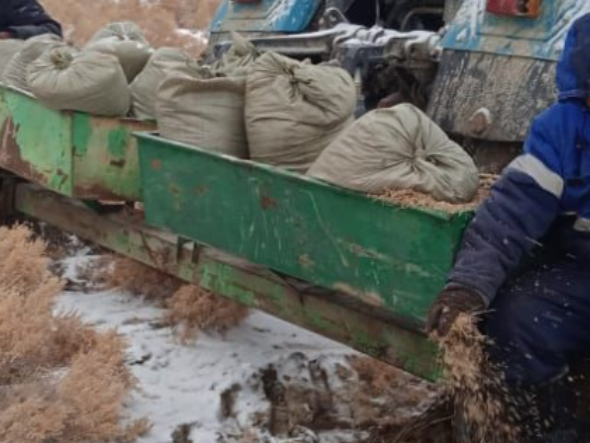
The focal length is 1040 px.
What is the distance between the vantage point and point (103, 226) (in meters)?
4.43

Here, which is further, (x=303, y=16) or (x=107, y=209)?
(x=303, y=16)

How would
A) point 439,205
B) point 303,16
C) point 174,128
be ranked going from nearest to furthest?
point 439,205 → point 174,128 → point 303,16

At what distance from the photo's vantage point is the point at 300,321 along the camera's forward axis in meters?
3.53

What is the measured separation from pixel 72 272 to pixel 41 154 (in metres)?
0.91

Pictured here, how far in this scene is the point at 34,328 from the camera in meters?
3.54

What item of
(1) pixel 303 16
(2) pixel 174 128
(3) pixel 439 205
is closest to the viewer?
(3) pixel 439 205

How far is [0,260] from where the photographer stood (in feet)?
12.8

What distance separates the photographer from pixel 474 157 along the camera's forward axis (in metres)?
4.10

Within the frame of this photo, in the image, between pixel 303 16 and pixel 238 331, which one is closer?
pixel 238 331

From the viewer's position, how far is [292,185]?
328 centimetres

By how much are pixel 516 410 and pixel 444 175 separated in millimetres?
722

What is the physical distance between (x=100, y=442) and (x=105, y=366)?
261 mm

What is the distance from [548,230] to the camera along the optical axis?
318 cm

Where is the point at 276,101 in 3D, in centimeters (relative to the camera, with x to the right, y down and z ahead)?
(-7, -41, 365)

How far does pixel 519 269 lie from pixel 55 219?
245cm

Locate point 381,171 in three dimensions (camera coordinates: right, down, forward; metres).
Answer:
(0.25, -0.15, 3.13)

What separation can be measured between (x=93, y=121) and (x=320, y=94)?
102 cm

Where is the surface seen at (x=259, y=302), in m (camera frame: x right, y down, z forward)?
(-0.13, 0.29, 3.68)

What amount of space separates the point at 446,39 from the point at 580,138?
1.10 meters

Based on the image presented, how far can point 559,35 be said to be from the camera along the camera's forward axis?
3693mm

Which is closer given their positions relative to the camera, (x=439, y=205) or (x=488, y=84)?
(x=439, y=205)

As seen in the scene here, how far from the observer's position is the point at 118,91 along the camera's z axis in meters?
4.24
